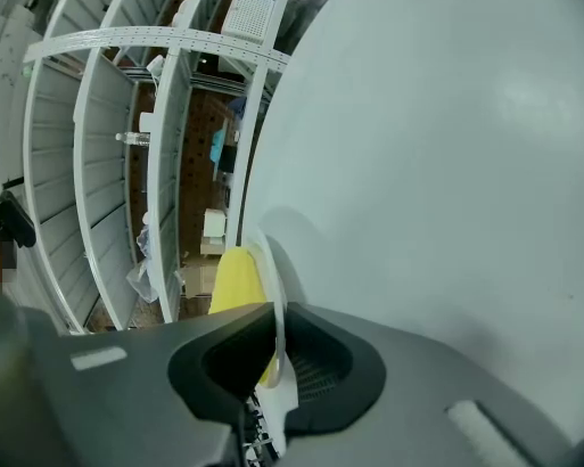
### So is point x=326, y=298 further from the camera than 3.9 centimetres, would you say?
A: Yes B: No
A

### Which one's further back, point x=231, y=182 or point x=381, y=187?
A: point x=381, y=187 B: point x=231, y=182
B

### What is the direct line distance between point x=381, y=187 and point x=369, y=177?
0.8 centimetres

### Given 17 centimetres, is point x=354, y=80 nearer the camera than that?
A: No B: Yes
B

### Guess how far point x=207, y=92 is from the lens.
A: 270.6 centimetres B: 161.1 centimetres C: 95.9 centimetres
C

